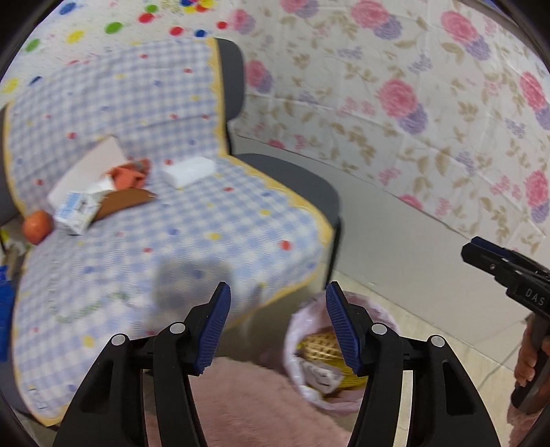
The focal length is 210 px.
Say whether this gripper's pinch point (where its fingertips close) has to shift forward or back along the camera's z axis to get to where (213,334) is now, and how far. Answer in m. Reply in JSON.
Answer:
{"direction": "back", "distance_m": 0.046}

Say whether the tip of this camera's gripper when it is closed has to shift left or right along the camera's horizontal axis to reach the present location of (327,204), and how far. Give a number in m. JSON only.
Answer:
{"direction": "right", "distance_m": 0.090}

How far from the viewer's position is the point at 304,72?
0.513m

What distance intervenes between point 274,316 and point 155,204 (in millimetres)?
536

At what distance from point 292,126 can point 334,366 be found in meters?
0.723

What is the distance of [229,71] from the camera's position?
0.422 meters

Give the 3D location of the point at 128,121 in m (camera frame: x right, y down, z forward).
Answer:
(-0.322, -0.244, 0.327)

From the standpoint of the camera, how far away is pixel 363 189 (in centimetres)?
61.6

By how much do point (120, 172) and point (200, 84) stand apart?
281 mm

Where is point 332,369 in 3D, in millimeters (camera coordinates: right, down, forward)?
(131, 316, 411)

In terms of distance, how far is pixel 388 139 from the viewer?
0.484 m

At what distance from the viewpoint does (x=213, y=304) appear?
0.095 metres

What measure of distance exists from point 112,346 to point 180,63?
55.8 cm

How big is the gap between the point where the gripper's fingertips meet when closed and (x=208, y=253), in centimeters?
15.3

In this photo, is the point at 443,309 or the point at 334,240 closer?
the point at 334,240

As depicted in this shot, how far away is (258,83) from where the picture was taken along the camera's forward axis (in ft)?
2.049

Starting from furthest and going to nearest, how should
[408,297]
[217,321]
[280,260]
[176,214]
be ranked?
1. [408,297]
2. [176,214]
3. [280,260]
4. [217,321]

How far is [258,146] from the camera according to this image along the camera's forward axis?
2.576 ft

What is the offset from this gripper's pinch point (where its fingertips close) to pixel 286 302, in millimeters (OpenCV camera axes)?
(36, 214, 611)

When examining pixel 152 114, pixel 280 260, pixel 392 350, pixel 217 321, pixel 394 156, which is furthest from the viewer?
pixel 394 156

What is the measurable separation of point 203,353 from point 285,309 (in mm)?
688

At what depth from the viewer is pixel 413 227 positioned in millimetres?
559

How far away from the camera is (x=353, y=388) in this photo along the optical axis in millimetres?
372

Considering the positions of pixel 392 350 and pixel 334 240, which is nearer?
pixel 392 350

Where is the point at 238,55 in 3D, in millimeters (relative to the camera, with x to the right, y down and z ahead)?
(-104, -485, 418)

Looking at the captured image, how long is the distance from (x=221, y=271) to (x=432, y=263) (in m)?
0.664
